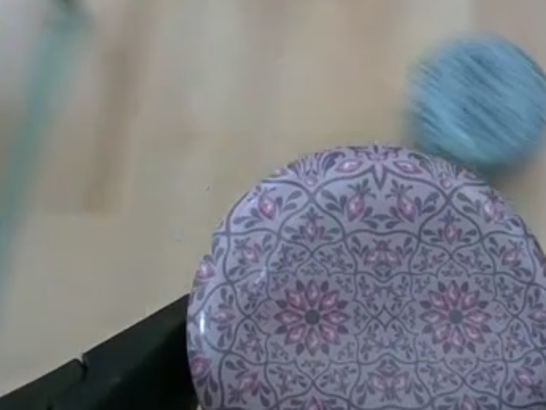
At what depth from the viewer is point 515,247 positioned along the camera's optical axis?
80 millimetres

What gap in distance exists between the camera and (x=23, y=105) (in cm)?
28.2

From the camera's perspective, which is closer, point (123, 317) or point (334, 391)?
point (334, 391)

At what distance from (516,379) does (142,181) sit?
0.708 feet

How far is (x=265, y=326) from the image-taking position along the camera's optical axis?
7.6 cm

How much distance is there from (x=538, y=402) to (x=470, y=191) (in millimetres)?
34

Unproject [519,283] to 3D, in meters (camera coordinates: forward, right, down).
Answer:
(0.078, 0.039, 0.013)

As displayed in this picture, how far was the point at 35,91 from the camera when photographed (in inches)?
11.20

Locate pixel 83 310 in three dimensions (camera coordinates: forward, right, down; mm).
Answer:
(242, -87, 49)

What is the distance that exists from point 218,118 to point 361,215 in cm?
19.8

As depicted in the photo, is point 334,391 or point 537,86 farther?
point 537,86

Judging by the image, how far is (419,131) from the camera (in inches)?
8.47

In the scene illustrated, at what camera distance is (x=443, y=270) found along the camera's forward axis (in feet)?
0.26

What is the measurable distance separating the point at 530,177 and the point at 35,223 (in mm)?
242

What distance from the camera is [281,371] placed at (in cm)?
7.5

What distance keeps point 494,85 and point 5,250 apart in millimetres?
238

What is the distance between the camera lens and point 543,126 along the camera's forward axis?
0.685ft

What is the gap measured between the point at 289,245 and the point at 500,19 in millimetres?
250

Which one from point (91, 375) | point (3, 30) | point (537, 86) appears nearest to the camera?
point (91, 375)

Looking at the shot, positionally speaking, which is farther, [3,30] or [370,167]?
[3,30]

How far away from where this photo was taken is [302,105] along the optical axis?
266mm

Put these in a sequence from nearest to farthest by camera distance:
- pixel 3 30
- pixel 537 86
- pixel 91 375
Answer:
pixel 91 375
pixel 537 86
pixel 3 30

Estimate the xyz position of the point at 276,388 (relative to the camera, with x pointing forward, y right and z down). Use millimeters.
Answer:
(74, 1, 27)
